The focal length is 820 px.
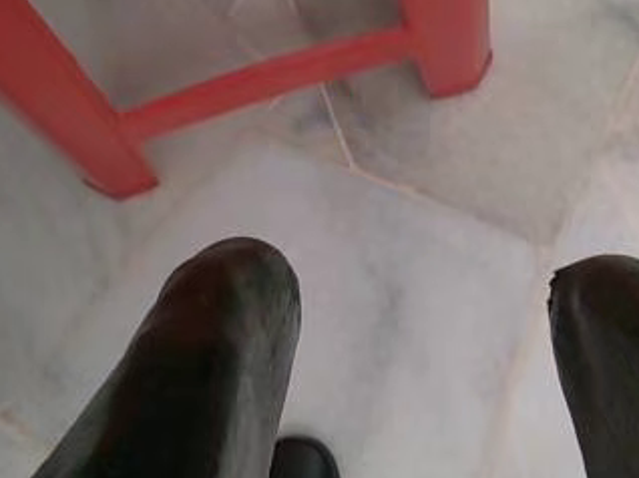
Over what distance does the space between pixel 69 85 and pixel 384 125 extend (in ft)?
0.870

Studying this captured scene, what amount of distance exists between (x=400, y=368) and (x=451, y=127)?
0.199 meters

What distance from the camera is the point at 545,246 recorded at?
63.4cm

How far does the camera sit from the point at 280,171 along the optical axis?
66.3 cm

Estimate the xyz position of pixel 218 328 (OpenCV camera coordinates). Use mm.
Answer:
(-9, 8, 75)

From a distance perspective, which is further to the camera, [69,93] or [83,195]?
[83,195]

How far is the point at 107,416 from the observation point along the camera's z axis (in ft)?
0.215

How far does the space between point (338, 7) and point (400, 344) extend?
28.4 cm

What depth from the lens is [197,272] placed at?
9.0cm

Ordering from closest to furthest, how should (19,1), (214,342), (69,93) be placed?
1. (214,342)
2. (19,1)
3. (69,93)

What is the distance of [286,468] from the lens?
60.2cm

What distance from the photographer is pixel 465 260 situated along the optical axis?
0.638 m

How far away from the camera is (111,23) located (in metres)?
0.694

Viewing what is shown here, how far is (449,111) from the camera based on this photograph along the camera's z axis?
2.146ft

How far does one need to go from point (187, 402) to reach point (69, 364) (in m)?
0.632

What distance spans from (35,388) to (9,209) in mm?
147

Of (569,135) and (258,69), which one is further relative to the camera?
(569,135)

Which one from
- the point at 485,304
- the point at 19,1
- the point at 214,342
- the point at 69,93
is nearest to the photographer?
the point at 214,342

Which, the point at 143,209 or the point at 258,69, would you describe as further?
the point at 143,209

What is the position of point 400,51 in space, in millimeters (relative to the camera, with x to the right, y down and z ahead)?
(56, -129, 553)

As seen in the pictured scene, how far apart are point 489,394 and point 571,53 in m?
0.288

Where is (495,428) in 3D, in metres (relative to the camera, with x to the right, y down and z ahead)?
(0.137, 0.148, 0.618)

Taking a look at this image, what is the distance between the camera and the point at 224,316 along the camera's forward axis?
78 millimetres
